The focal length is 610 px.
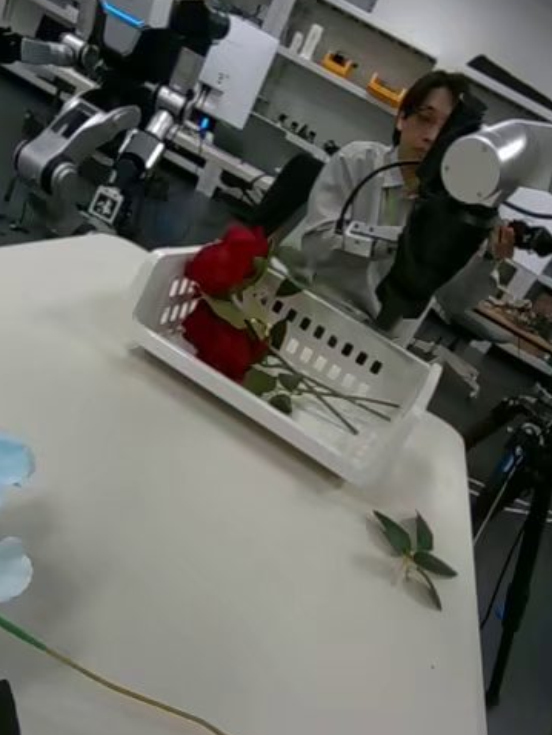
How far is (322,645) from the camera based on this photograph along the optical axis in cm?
45.7

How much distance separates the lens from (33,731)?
0.311 metres

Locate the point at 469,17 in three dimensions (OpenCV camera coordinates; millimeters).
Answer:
(1665, -3007, 5260)

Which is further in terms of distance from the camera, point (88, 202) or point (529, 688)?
point (88, 202)

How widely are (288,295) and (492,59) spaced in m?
5.401

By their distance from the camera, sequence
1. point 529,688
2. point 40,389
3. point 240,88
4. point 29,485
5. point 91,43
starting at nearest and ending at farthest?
point 29,485 < point 40,389 < point 529,688 < point 91,43 < point 240,88

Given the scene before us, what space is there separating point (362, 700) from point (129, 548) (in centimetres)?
20.7

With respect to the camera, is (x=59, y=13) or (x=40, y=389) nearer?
(x=40, y=389)

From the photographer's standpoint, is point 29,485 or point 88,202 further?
point 88,202

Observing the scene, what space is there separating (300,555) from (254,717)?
179 mm

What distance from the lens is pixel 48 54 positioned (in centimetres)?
209.6

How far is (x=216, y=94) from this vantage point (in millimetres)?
2919

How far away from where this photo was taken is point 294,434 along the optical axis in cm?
67.6

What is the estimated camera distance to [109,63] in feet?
6.963

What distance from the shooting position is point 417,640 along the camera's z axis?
513 mm

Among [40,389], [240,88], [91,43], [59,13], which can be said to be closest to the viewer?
[40,389]

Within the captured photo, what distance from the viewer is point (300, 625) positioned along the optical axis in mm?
467

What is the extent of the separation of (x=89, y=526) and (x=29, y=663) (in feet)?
0.417

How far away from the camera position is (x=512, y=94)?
514.6 cm

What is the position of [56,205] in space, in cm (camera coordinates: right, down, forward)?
(-76.4, -56.4, 213.8)

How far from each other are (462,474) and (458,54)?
17.972 ft

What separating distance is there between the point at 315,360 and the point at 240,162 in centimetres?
244.2

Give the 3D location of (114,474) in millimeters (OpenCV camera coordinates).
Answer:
(-141, 94, 528)
